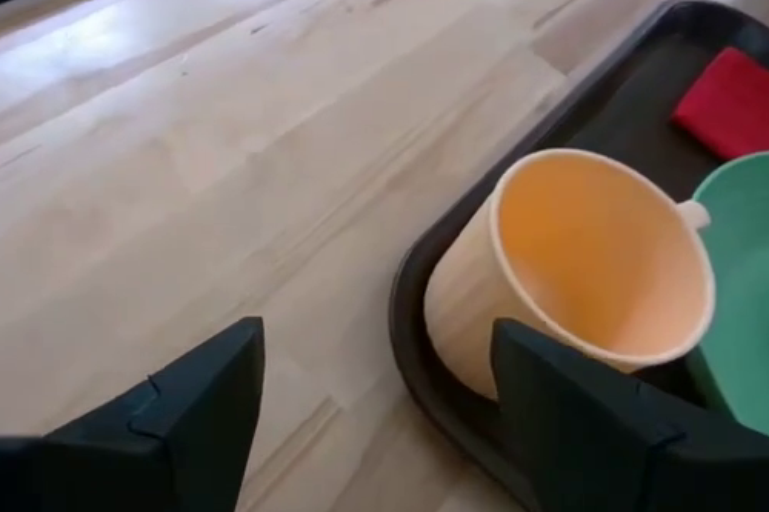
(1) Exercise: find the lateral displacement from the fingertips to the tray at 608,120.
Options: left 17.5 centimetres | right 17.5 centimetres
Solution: right 17.5 centimetres
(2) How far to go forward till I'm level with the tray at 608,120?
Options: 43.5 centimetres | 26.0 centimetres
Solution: 26.0 centimetres
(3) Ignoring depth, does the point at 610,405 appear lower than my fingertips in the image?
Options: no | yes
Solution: yes
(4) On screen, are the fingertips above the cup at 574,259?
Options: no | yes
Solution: no
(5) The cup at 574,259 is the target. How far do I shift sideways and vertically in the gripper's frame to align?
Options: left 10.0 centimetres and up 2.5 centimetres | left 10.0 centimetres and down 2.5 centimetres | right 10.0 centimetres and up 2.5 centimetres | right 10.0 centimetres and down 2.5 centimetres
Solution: right 10.0 centimetres and down 2.5 centimetres
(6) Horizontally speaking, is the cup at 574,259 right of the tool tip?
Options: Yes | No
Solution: Yes
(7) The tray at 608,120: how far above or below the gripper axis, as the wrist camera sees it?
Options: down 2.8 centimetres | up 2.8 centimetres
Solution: up 2.8 centimetres
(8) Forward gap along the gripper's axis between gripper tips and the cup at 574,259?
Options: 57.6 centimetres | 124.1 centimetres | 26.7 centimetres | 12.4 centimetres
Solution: 12.4 centimetres
